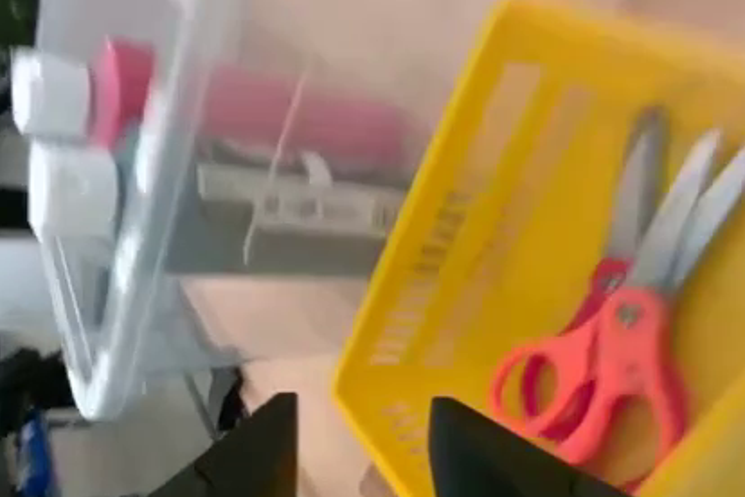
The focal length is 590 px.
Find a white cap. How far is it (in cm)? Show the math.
Position in the image: (47, 78)
Edge pixels: (11, 92), (90, 97)
Size in pixels = √((90 − 11)² + (97 − 92)²) = 79 px
Real size ≈ 2.9 cm
Depth = focal length × real size ÷ size in pixels = 590 × 2.9 ÷ 79 = 21.7 cm
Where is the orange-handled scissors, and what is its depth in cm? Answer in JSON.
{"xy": [610, 353], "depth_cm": 18.5}
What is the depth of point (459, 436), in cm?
8.6
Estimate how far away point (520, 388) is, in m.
0.221
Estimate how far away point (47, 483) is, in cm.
300.6
